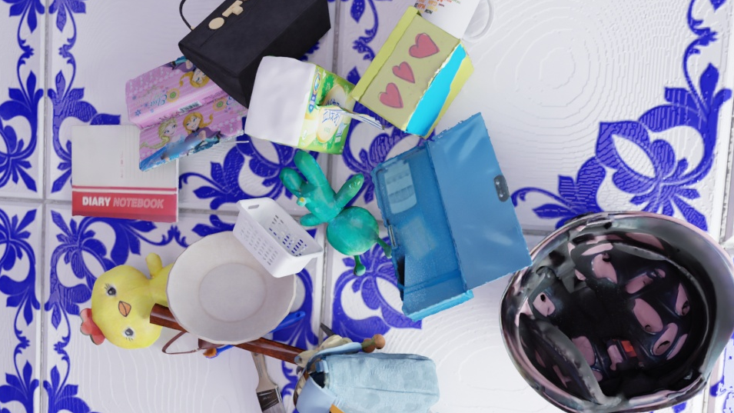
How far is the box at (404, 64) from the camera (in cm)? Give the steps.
Opposite edges: (446, 31), (385, 120)
Real size parallel to the image plane: about 13.2 cm
Apparent size = sqrt((446 - 385)^2 + (120 - 31)^2) = 108 px
Focal length: about 710 px
Depth = focal length * real size / apparent size = 710 * 13.2 / 108 = 86.8 cm
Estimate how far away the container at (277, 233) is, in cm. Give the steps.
Opposite edges: (238, 201), (303, 268)
Real size parallel to the image plane: about 13.4 cm
Apparent size = sqrt((303 - 238)^2 + (268 - 201)^2) = 93 px
Depth = focal length * real size / apparent size = 710 * 13.4 / 93 = 102.3 cm
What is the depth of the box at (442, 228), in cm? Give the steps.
Opposite edges: (415, 146), (471, 298)
Real size parallel to the image plane: about 20.5 cm
Apparent size = sqrt((471 - 415)^2 + (298 - 146)^2) = 162 px
Depth = focal length * real size / apparent size = 710 * 20.5 / 162 = 89.8 cm
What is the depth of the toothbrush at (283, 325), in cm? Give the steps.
Opposite edges: (205, 356), (305, 313)
Real size parallel to the image plane: about 16.6 cm
Apparent size = sqrt((305 - 205)^2 + (356 - 313)^2) = 109 px
Depth = focal length * real size / apparent size = 710 * 16.6 / 109 = 108.1 cm
